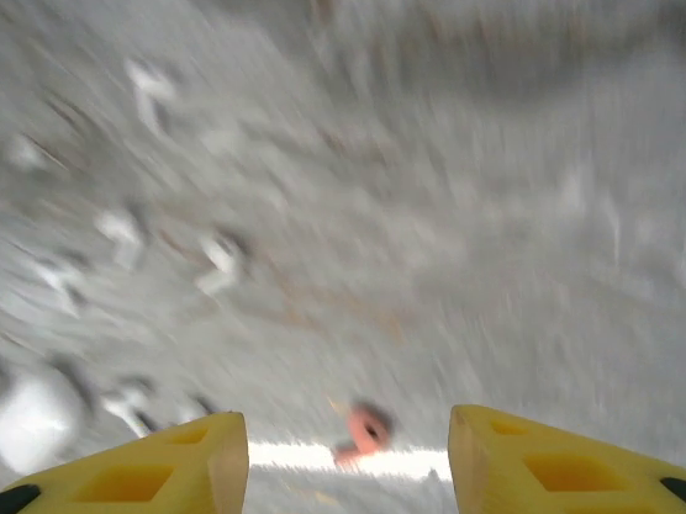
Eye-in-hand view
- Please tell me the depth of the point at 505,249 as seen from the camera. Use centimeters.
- I'd say 21.3 centimeters.
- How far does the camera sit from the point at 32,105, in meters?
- Around 0.284 meters.
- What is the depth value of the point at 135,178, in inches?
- Roughly 10.4 inches from the viewpoint.
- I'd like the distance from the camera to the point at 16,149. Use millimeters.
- 289 millimeters.
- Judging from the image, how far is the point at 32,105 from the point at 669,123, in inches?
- About 13.1 inches apart.
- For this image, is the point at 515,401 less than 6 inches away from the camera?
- No.
